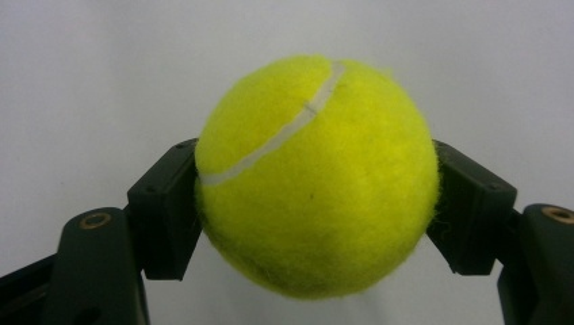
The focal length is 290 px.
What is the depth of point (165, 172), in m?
0.078
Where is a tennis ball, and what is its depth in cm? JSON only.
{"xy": [317, 183], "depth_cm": 6.4}
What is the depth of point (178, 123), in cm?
16.2
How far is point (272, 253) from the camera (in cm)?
6.9
